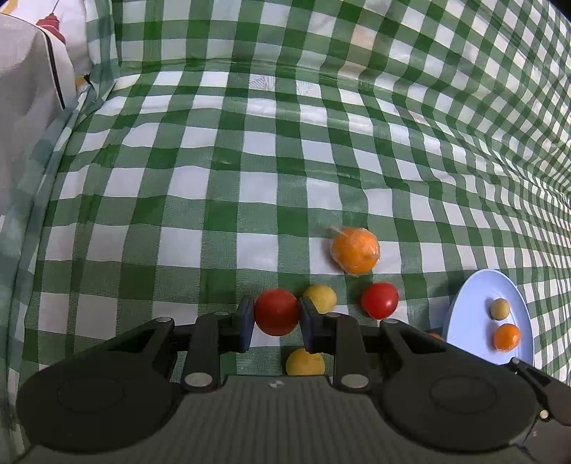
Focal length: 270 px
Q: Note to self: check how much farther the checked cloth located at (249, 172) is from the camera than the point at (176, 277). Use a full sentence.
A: The difference in camera distance, the checked cloth located at (249, 172) minus the point at (176, 277), is 5.2 centimeters.
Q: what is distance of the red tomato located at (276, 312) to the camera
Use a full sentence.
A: The camera sees the red tomato located at (276, 312) at a depth of 14.0 centimeters.
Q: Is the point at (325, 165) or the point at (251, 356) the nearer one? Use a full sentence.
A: Between the point at (325, 165) and the point at (251, 356), the lens is nearest to the point at (251, 356).
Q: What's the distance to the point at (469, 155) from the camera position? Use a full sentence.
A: The range from the camera to the point at (469, 155) is 33.6 centimeters.
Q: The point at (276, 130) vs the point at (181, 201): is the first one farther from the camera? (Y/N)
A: Y
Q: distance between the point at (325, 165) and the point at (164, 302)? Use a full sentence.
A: The Euclidean distance from the point at (325, 165) to the point at (164, 302) measures 19.6 centimeters.
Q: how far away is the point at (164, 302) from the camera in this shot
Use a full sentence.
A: The point at (164, 302) has a depth from the camera of 17.2 centimeters.
